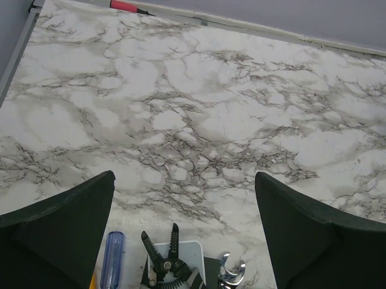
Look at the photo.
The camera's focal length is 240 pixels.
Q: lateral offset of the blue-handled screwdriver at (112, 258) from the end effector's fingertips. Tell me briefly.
10.0 centimetres left, more or less.
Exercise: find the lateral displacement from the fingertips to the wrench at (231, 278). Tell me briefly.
5.9 centimetres right.
